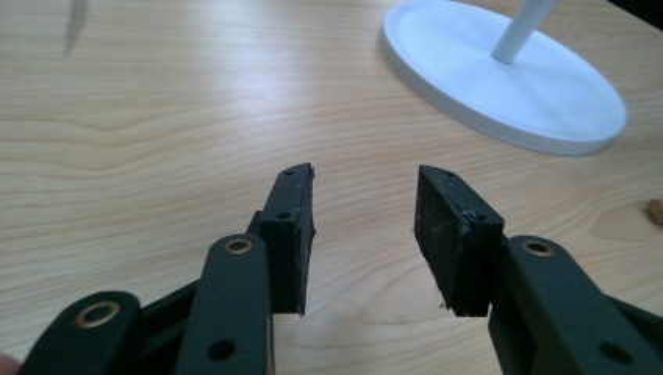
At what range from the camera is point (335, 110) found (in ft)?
0.683

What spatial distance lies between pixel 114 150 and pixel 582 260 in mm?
234

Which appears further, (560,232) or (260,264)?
(560,232)

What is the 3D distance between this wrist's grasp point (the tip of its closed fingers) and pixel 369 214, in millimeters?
49

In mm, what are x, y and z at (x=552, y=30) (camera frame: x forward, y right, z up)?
(400, 263, 187)

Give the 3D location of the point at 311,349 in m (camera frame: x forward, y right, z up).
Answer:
(0.118, -0.007, -0.056)

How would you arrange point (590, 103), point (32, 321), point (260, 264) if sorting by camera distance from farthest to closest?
point (590, 103) → point (32, 321) → point (260, 264)

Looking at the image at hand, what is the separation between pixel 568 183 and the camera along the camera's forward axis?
21.1 centimetres

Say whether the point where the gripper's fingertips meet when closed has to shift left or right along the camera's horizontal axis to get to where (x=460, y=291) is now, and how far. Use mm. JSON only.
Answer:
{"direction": "right", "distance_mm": 21}

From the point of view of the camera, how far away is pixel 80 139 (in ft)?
0.504

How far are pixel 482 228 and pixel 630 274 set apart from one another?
0.160 m

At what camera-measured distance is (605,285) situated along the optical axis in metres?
0.165

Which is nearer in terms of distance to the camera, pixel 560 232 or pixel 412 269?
pixel 412 269

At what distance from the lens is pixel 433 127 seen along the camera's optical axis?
0.218 m

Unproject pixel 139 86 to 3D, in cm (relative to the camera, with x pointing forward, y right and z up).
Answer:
(18.4, -10.5, 5.5)

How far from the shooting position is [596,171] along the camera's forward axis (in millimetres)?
228

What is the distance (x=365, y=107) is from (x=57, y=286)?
0.576 feet

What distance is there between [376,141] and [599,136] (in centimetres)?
16.7

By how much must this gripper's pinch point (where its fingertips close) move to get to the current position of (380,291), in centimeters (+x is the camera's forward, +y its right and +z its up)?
(2.4, 1.0, -3.5)

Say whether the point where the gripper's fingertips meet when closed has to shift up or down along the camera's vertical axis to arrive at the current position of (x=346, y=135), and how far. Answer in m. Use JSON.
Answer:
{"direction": "up", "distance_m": 0.038}

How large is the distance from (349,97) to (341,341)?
150mm

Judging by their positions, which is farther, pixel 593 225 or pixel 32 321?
pixel 593 225

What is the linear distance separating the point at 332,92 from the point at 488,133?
10.7 centimetres

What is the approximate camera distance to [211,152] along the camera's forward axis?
6.51 inches

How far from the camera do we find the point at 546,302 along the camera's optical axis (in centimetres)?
5.6

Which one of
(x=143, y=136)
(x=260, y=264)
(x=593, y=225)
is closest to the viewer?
(x=260, y=264)

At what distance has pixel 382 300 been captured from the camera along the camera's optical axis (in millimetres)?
135
